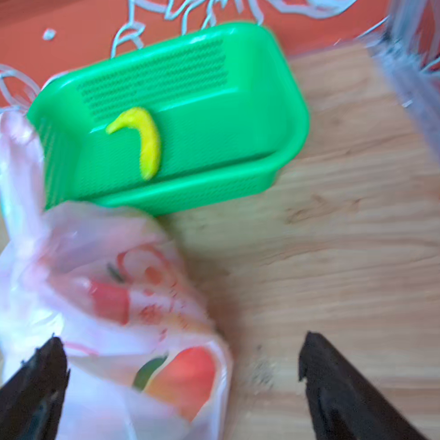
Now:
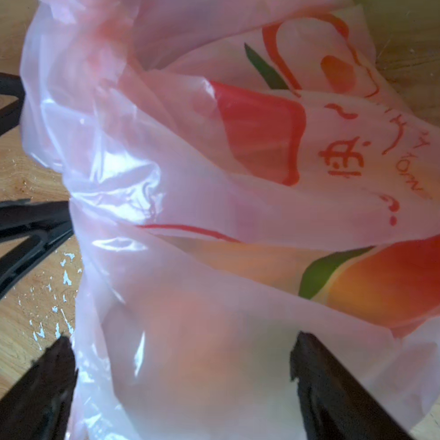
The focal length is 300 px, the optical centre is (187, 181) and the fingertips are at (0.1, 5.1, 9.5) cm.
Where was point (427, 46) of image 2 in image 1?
[207, 261]
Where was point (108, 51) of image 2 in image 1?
[42, 267]
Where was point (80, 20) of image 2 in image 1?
[33, 256]
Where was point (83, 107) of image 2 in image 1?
[29, 291]
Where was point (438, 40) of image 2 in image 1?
[212, 258]
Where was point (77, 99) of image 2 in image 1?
[27, 288]
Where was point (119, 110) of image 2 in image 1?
[44, 292]
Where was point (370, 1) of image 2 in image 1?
[181, 238]
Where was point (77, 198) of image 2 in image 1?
[14, 335]
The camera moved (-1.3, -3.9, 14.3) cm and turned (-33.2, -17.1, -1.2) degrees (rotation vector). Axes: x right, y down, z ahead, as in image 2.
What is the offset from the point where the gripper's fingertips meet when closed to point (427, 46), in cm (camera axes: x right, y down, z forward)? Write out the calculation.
In image 1: (207, 261)
Lens distortion: small
Corrected for the turn = (207, 261) rotated by (33.2, 17.1, 1.2) degrees = (306, 81)
Disparity in x = 306 - 427 = -121 px
Pixels from centre = 306 - 187 = 119 px
Depth = (focal length × move right - pixels from centre × move ahead) / disparity = (300 × (-1.3) - 119 × 14.3) / (-121) = (-390 - 1701.7) / (-121) = -2091.7 / (-121) = 17.3 cm
Right of the camera ≈ 13.9 cm
Down from the camera ≈ -7.3 cm
From the fingertips = (right, down, depth) - fingertips = (13.9, -7.3, 17.3) - (0.1, 5.1, 9.5) = (13.8, -12.4, 7.8) cm
If I closed now, would that point be between the fingertips? no
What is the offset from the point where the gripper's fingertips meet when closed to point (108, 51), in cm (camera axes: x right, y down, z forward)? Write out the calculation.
In image 1: (42, 267)
Lens distortion: small, but non-square pixels can throw off triangulation
Depth by eye ≈ 8.3 cm
Right of the camera ≈ -2.2 cm
Down from the camera ≈ -3.4 cm
From the fingertips = (right, down, depth) - fingertips = (-2.2, -3.4, 8.3) - (0.1, 5.1, 9.5) = (-2.3, -8.5, -1.2) cm
If I closed now, would that point be between the fingertips? no
